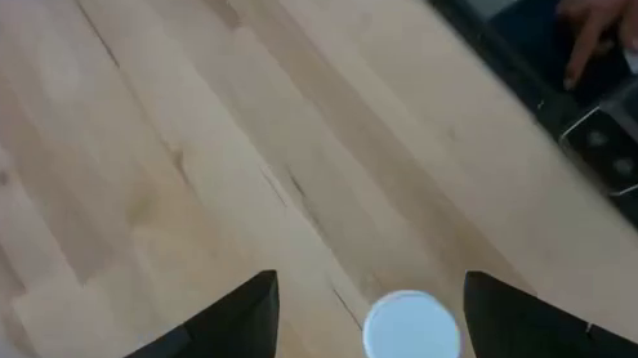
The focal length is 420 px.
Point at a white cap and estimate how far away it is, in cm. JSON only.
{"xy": [410, 330], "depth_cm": 16.7}
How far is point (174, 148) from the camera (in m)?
0.262
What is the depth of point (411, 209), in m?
0.245
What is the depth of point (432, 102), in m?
0.254
